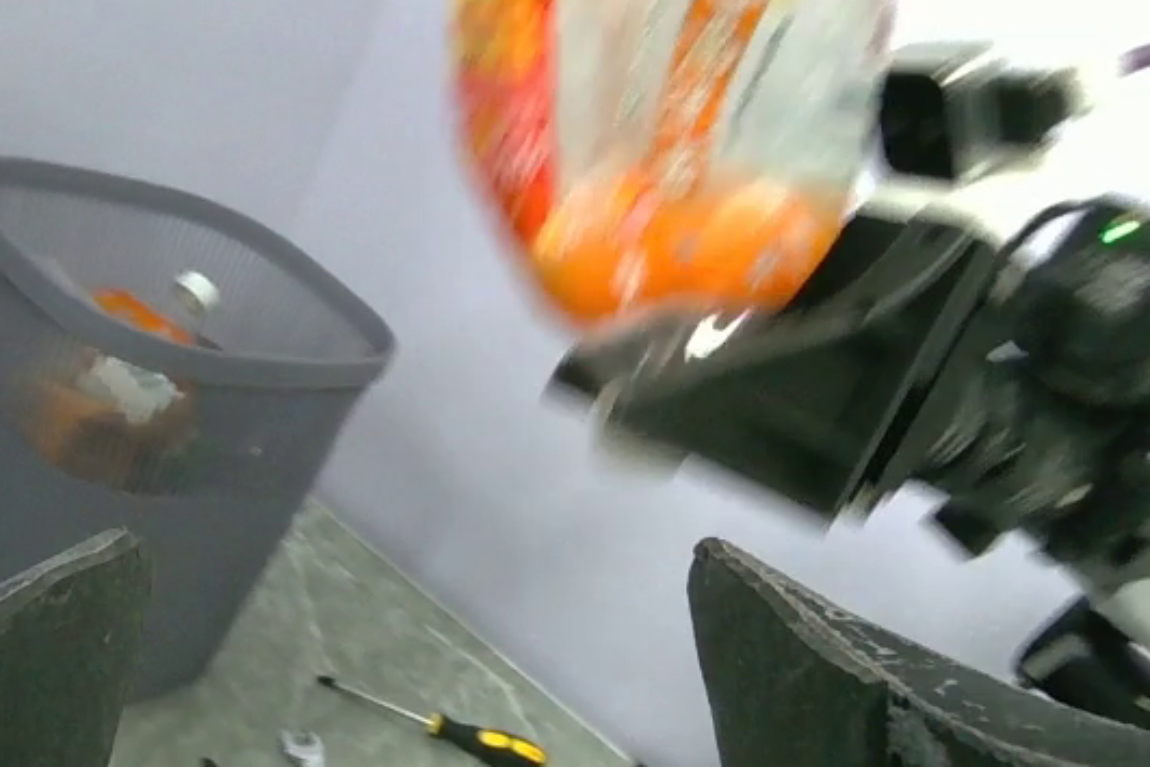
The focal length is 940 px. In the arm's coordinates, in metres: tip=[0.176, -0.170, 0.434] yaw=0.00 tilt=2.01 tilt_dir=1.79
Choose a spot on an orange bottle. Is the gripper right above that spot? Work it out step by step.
Orange bottle: pixel (668, 111)
Where the gripper would land: below the picture
Gap right in the picture: about 0.031 m
Gap up in the picture: about 0.134 m
Picture right, in the arm's axes = (cos(yaw), sin(yaw)) = (cos(0.00), sin(0.00)) = (1.000, 0.000)
Picture up, in the arm's axes = (-sin(yaw), cos(yaw)) = (0.000, 1.000)
Move = gap right * picture right + gap up * picture up = 0.031 * (1.000, 0.000) + 0.134 * (0.000, 1.000) = (0.031, 0.134) m
Target = tip + move = (0.176, -0.170) + (0.031, 0.134) = (0.207, -0.036) m
Length of the move = sqrt(0.031^2 + 0.134^2) = 0.138 m
Lined up (within 0.02 m)? 0.138 >= 0.02, so no
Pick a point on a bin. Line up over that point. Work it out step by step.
Bin: pixel (148, 436)
Where the gripper would land: below the picture
Gap right in the picture: about -0.095 m
Gap up in the picture: about 0.333 m
Picture right, in the arm's axes = (cos(yaw), sin(yaw)) = (cos(0.00), sin(0.00)) = (1.000, 0.000)
Picture up, in the arm's axes = (-sin(yaw), cos(yaw)) = (0.000, 1.000)
Move = gap right * picture right + gap up * picture up = -0.095 * (1.000, 0.000) + 0.333 * (0.000, 1.000) = (-0.095, 0.333) m
Target = tip + move = (0.176, -0.170) + (-0.095, 0.333) = (0.081, 0.163) m
Length of the move = sqrt((-0.095)^2 + 0.333^2) = 0.346 m
Lined up before moving (within 0.02 m)? 0.346 >= 0.02, so no
